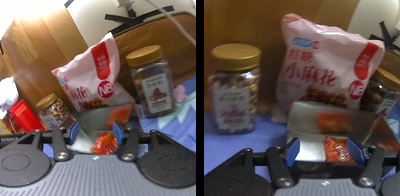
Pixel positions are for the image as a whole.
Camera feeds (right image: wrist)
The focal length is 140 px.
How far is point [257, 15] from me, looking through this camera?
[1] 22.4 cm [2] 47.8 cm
1
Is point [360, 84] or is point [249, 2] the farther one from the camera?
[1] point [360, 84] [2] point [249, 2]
1
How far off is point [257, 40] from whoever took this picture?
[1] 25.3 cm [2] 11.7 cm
1
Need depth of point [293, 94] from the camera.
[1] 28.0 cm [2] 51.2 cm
1
